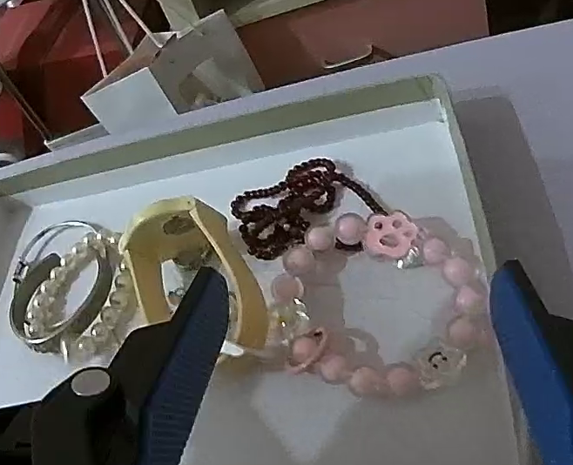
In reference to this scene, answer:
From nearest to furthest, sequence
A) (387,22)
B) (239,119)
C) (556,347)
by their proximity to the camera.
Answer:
(556,347)
(239,119)
(387,22)

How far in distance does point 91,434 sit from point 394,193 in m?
0.189

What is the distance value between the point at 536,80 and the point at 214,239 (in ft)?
0.589

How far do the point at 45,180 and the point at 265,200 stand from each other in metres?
0.151

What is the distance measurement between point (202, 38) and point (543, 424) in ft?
1.876

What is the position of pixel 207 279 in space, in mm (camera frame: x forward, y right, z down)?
(117, -17, 10)

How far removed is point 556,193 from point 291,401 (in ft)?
0.457

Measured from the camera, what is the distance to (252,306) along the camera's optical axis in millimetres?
210

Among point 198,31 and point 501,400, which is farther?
point 198,31

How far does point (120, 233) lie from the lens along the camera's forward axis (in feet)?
0.913

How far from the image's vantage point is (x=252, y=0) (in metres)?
0.596

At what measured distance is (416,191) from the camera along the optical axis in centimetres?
23.3

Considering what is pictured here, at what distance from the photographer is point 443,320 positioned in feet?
0.644

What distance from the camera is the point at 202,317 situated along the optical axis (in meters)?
0.108

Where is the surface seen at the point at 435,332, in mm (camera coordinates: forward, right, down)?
(194, 55, 39)

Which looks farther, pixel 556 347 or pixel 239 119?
pixel 239 119

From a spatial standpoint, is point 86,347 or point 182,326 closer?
point 182,326

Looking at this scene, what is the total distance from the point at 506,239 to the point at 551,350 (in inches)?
5.28

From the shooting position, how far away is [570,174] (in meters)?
0.212

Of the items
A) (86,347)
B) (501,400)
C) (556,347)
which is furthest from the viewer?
(86,347)

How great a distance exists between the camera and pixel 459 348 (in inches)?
7.16

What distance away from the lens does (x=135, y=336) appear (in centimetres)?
9.8

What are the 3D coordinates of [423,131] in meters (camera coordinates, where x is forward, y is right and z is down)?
(0.250, 0.066, -0.048)
